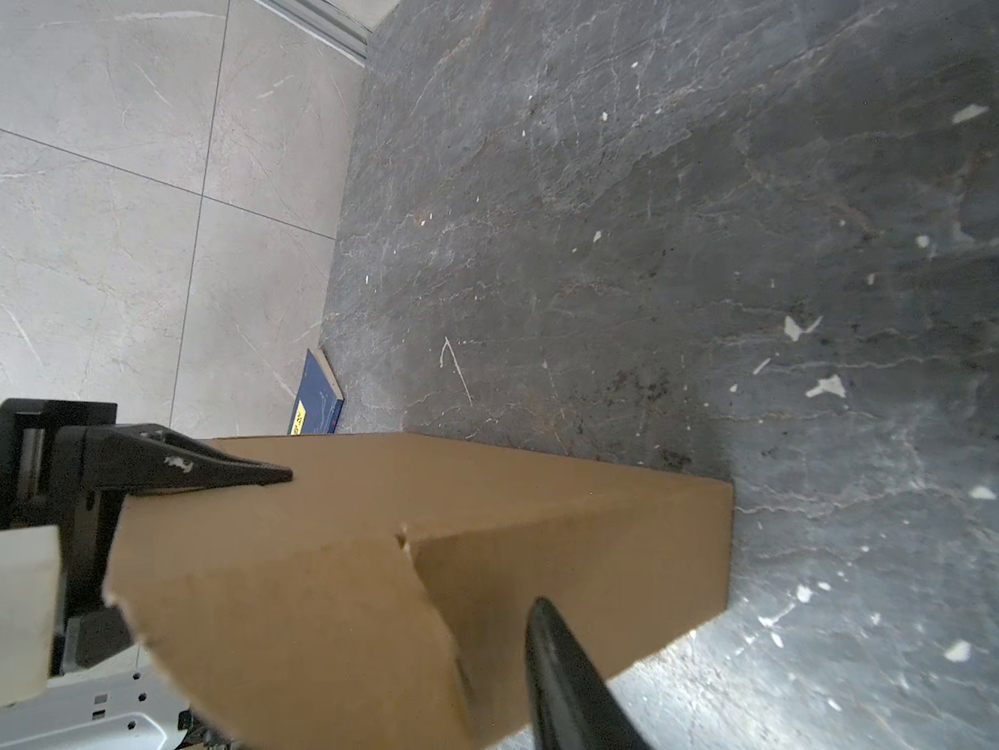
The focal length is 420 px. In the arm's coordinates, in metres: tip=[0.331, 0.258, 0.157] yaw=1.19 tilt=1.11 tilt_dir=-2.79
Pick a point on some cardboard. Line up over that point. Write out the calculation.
Cardboard: at (325, 602)
Going straight down, the gripper lands at: (480, 608)
Gap right in the image ≈ 0.003 m
Gap up in the image ≈ 0.007 m
Image right, in the arm's axes = (cos(yaw), sin(yaw)) = (cos(1.19), sin(1.19)) = (0.372, 0.928)
Image up, in the arm's axes = (-sin(yaw), cos(yaw)) = (-0.928, 0.372)
Move = gap right × image right + gap up × image up = 0.003 × (0.372, 0.928) + 0.007 × (-0.928, 0.372) = (-0.005, 0.005) m
Target = tip + move = (0.331, 0.258) + (-0.005, 0.005) = (0.326, 0.263) m
Distance to move = √((-0.005)² + 0.005²) = 0.007 m
Lined up before the move (within 0.02 m)? 0.007 < 0.02, so yes
